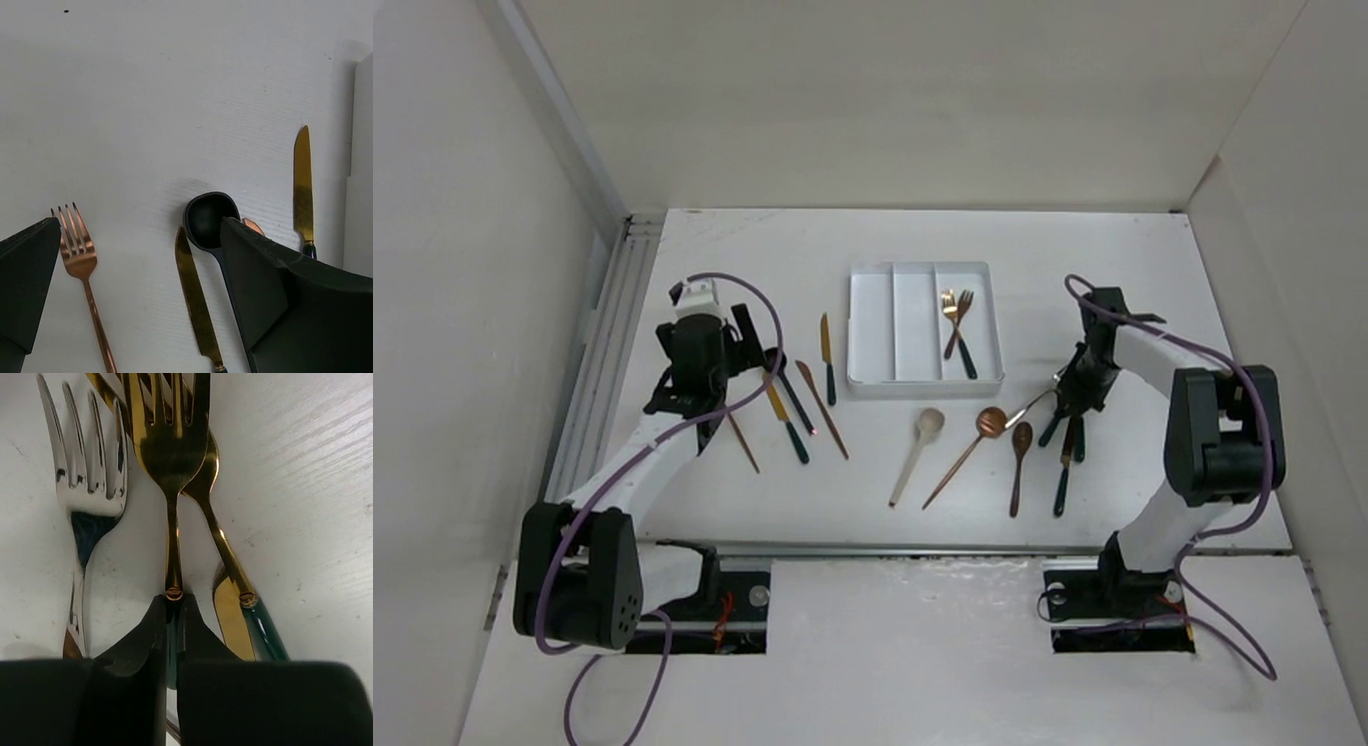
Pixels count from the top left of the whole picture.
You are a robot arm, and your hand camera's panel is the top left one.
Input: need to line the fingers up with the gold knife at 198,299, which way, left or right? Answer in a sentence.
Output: To reach the gold knife at 198,299, the hand has to go right.
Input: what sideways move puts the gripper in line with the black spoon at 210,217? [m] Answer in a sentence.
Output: The lateral offset of the black spoon at 210,217 from the gripper fingertips is 0.056 meters right.
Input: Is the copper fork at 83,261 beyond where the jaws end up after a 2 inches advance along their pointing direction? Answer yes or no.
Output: No
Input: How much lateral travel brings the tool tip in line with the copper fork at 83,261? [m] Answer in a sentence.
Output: In the left-right direction, the copper fork at 83,261 is displaced from the claw by 0.048 meters left.
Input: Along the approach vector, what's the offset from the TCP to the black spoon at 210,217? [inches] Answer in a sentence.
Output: Along where the gripper points, the separation between its tips and the black spoon at 210,217 is 2.4 inches.
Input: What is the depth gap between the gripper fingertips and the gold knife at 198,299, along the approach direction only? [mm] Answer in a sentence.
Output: Measured along the approach axis, the fingertips are short of the gold knife at 198,299 by 7 millimeters.
